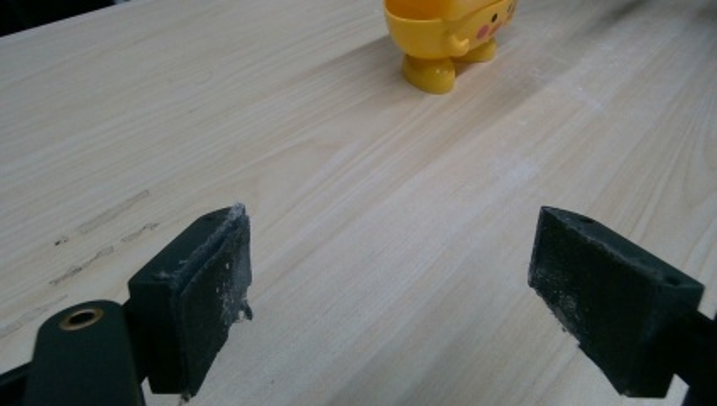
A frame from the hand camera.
The depth at the yellow toy near (448,39) is 234 mm.
The depth at the spot at pixel (97,104) is 276 mm.
The depth at the spot at pixel (271,188) is 215 mm.
